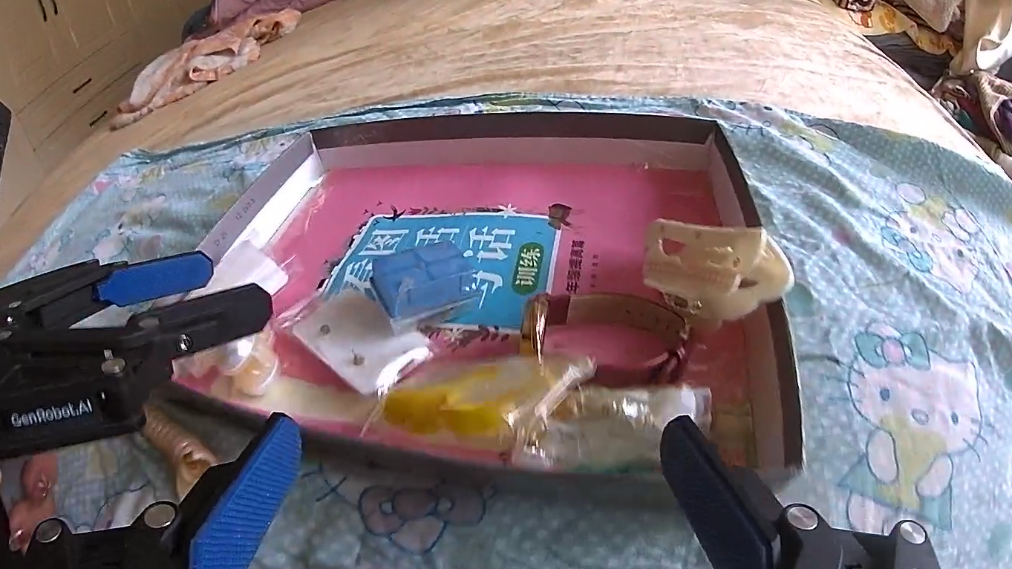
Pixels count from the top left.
Please check if the blue box's width goes beyond 7 centimetres. no
From this vantage point, how far off is the blue box? No need to be exact. Write numbers in words. twenty centimetres
From end to end, how long is the blue box? No need to be exact. Write numbers in words. five centimetres
i need the depth for the bagged cream clip
No need to be exact. Write numbers in words. sixteen centimetres
